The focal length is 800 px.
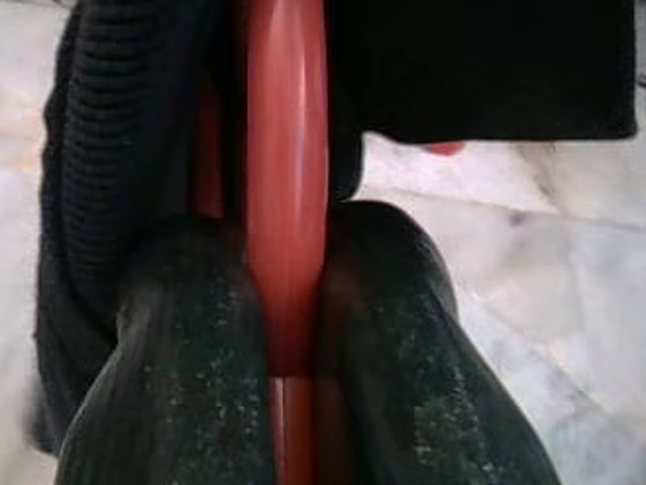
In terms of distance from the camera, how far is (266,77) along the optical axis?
0.084 m

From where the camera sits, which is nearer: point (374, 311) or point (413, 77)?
point (374, 311)

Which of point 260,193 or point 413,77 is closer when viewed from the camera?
point 260,193

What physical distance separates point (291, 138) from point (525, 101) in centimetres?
5.6

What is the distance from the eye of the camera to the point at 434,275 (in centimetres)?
8.1

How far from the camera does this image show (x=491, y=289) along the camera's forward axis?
1.062m

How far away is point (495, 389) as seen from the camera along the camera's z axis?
0.068 m

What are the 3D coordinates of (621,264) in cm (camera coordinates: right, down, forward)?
(40.0, 2.7, 113.3)

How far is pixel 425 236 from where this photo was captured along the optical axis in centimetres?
9.0

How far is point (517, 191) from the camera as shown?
116.2cm

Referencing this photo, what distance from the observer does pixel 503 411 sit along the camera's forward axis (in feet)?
0.216

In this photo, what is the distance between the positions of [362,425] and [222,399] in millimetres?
12

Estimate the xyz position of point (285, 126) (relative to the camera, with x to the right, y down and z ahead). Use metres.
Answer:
(-0.004, -0.012, 0.084)

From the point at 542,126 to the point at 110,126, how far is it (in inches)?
2.82

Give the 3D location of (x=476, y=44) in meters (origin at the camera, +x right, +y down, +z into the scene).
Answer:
(0.023, -0.030, 0.122)

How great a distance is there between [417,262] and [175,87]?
0.112 feet

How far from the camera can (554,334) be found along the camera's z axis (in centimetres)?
104.6

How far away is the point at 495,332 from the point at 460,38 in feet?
3.071

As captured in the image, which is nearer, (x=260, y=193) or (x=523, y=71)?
(x=260, y=193)

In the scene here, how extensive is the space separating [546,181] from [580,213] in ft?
0.209

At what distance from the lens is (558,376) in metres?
1.014
